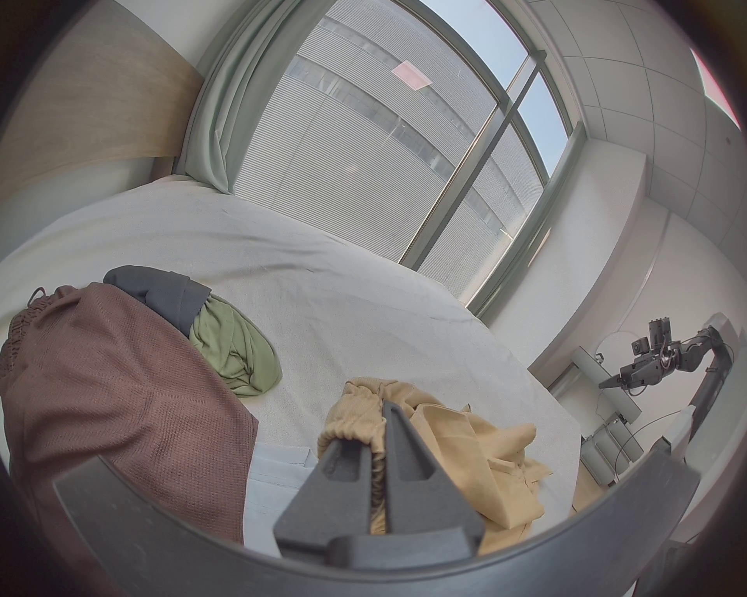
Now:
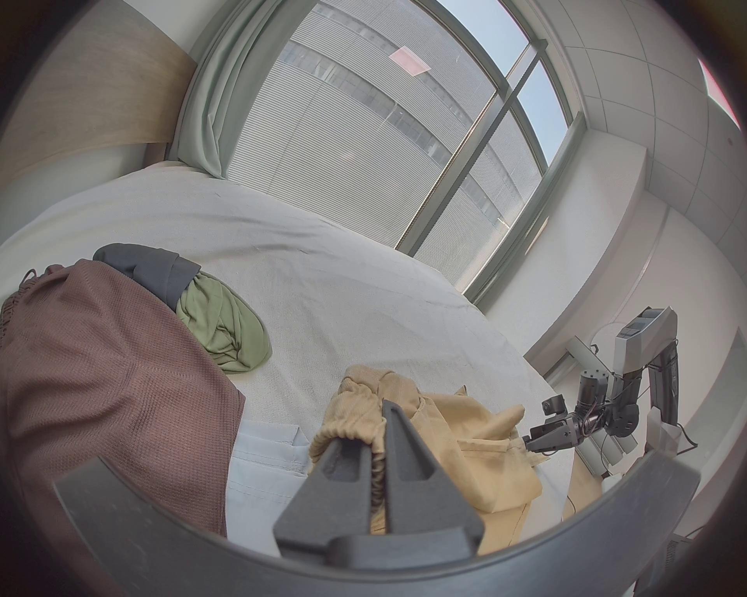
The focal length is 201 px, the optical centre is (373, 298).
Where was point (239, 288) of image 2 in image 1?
[248, 311]
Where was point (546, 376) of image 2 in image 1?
[550, 388]
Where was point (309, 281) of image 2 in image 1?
[316, 301]
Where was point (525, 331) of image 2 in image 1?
[530, 343]
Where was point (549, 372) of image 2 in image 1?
[553, 384]
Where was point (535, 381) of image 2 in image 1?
[540, 394]
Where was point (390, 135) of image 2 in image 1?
[393, 151]
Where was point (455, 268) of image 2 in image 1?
[458, 281]
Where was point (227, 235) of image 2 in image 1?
[235, 254]
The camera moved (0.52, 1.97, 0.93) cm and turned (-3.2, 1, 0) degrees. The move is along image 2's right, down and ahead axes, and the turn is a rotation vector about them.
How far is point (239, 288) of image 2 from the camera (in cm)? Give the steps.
Match in image 1: (248, 311)
Lens distortion: too large to triangulate
Depth: about 29.0 cm
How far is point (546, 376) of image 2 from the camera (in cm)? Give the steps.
Match in image 1: (550, 388)
Lens distortion: too large to triangulate
Depth: about 181.0 cm
